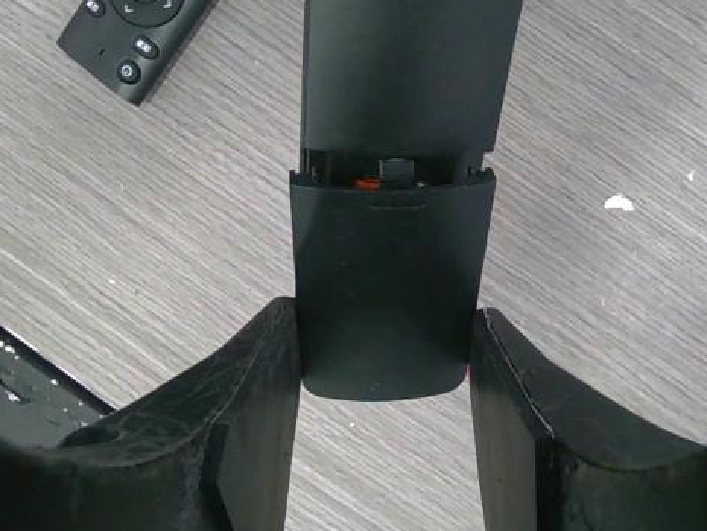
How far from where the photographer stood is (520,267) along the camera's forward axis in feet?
0.81

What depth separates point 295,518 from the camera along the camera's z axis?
0.927 feet

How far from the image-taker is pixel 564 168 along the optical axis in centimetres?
23.9

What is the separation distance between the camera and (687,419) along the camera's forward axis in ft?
0.81

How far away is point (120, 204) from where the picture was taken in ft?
0.90

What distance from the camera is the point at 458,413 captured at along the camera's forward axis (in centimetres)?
26.2

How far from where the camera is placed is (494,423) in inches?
4.41

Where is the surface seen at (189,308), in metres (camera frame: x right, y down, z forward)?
(-0.067, 0.017, 0.276)

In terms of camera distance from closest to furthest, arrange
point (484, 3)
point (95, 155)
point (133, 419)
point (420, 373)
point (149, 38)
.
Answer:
1. point (133, 419)
2. point (484, 3)
3. point (420, 373)
4. point (149, 38)
5. point (95, 155)

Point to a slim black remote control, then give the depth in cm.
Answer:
(406, 17), 10.6 cm

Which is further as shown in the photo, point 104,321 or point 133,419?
point 104,321

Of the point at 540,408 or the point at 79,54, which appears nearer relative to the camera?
the point at 540,408

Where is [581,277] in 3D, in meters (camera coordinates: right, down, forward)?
(0.087, 0.005, 0.244)

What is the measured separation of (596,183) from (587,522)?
0.20 metres

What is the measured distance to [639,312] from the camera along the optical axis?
0.796ft

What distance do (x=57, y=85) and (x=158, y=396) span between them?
0.22 m

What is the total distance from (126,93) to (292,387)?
164 mm

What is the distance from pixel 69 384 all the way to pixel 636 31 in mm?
269
